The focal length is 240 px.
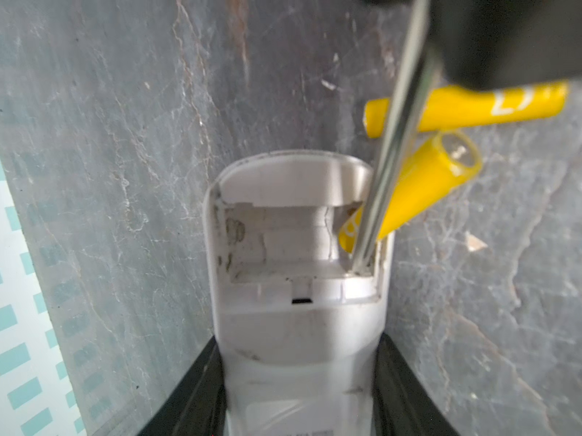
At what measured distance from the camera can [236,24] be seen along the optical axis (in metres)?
0.093

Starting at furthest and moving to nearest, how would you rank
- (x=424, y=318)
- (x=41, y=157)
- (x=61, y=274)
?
1. (x=61, y=274)
2. (x=41, y=157)
3. (x=424, y=318)

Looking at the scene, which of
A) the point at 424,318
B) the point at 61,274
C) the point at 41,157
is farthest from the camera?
the point at 61,274

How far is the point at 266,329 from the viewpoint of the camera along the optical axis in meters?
0.077

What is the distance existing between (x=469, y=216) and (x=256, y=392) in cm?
8.5

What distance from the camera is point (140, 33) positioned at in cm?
12.0

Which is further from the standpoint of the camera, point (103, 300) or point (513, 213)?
point (103, 300)

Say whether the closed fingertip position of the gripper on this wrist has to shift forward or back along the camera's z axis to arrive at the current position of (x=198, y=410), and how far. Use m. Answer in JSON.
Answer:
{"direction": "back", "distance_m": 0.028}

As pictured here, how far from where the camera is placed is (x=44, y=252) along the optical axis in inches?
11.08

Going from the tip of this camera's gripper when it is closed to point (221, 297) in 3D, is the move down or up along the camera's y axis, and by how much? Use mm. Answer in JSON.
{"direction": "up", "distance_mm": 26}

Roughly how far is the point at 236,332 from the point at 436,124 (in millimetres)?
80

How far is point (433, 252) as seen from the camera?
0.079m

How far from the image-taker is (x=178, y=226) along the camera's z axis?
14.5 cm

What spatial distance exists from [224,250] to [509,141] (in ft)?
0.273

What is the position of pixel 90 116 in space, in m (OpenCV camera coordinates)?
(-0.129, -0.062, 0.161)

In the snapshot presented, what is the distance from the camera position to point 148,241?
16.6 centimetres

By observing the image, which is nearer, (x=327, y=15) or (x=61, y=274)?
(x=327, y=15)

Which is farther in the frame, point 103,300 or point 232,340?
point 103,300

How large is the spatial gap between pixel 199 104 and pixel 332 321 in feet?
0.337

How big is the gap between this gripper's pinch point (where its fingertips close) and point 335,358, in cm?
2.1

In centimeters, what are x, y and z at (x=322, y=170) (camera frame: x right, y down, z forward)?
(0.9, -1.2, 6.8)

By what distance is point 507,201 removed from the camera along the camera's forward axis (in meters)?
0.066

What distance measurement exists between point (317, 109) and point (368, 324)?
0.070 m

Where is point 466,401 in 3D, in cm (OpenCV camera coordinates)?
(6.3, 6.2, 8.7)

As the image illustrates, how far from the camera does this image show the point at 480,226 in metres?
0.070

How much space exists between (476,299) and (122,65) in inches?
7.44

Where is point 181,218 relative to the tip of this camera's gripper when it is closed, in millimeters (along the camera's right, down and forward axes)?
(-65, -48, 47)
